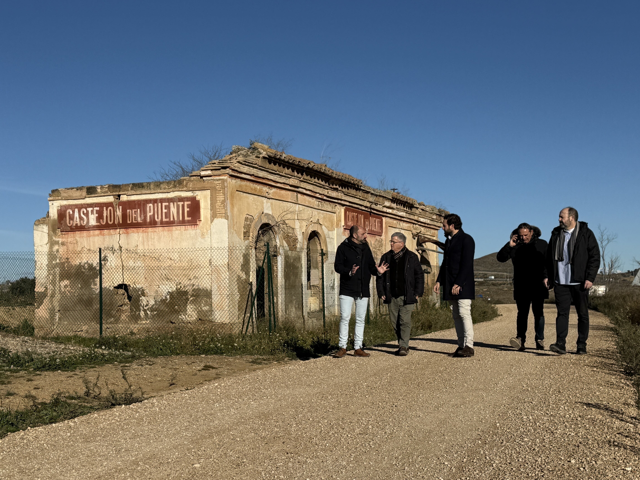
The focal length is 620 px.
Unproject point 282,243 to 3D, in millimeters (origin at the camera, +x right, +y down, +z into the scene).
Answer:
(-993, 101, 16205)

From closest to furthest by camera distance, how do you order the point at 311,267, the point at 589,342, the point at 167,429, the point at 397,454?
the point at 397,454
the point at 167,429
the point at 589,342
the point at 311,267

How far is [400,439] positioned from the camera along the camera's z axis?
482cm

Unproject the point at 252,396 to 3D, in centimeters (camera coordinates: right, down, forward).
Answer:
(-74, 170, 665)

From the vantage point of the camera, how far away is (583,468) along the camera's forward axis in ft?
13.2

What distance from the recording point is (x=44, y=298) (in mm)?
15269

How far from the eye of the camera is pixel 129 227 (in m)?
14.6

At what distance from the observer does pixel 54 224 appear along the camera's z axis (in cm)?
1526

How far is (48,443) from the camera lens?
199 inches

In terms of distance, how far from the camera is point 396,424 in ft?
17.3

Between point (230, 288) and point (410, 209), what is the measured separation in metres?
13.0

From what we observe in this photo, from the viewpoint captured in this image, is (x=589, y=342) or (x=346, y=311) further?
(x=589, y=342)

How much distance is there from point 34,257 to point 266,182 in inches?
241

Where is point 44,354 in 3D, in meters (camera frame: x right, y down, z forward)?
(-4.85, 2.01, 10.76)

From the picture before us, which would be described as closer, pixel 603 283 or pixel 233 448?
pixel 233 448

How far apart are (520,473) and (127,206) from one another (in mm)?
12371

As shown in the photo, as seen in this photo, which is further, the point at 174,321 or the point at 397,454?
the point at 174,321

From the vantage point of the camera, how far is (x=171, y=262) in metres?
14.2

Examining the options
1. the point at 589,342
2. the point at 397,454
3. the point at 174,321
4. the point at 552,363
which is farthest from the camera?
the point at 174,321

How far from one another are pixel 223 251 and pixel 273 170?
301 centimetres

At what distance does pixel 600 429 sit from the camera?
4.97m

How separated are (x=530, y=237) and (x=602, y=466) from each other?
5.97 metres

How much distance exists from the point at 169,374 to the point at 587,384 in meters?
5.72
